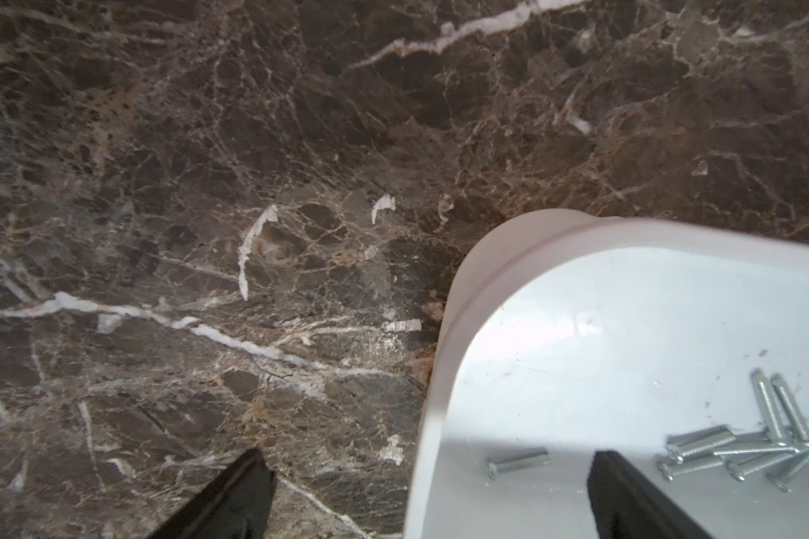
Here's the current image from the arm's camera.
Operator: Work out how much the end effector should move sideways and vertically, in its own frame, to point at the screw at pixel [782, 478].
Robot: right by 19.4 centimeters; down by 9.7 centimeters
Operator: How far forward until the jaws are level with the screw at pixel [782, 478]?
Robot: about 6.3 centimeters
